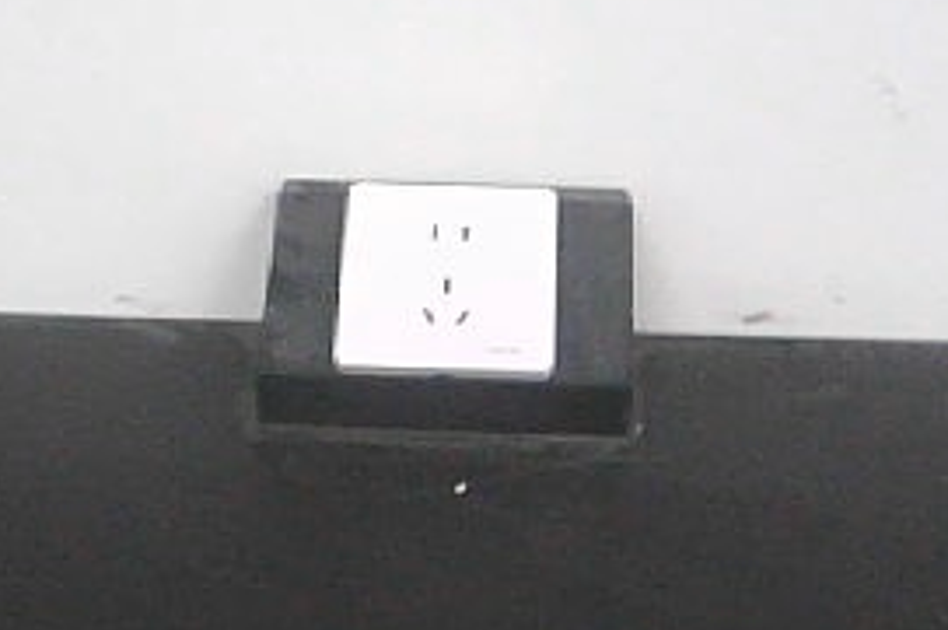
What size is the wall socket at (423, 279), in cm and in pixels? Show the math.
Real size: about 8.8 cm
Edge pixels: (339, 277), (559, 284)
Size in the image = sqrt((559 - 339)^2 + (284 - 277)^2) = 220 px
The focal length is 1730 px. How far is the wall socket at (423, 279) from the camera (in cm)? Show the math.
Distance from the camera = focal length * real size / size in the image = 1730 * 8.8 / 220 = 69.2 cm
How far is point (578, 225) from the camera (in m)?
0.701
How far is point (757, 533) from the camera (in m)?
0.618
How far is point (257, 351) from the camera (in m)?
0.680
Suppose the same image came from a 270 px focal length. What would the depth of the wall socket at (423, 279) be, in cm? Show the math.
Distance from the camera = focal length * real size / size in the image = 270 * 8.8 / 220 = 10.8 cm
